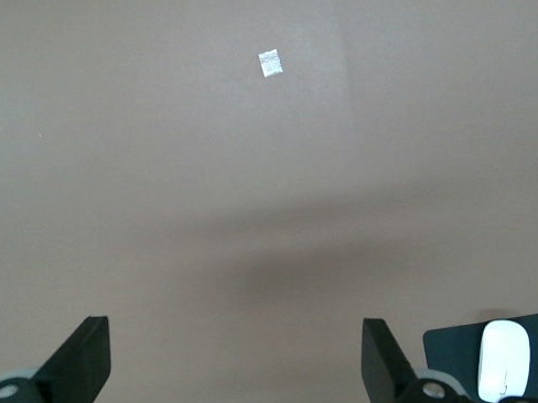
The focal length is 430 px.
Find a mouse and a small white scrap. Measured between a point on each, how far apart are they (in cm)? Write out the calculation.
Mouse: at (503, 359), depth ≈ 53.1 cm
Small white scrap: at (269, 63), depth ≈ 53.4 cm
Offset in the image plane ≈ 47.4 cm
Depth offset = 53.4 − 53.1 = 0.3 cm
Distance = √(offset in the image plane² + depth offset²) = √(47.4² + 0.3²) = 47.4 cm
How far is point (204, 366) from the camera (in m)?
0.591
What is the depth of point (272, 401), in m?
0.588
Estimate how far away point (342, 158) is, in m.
0.541
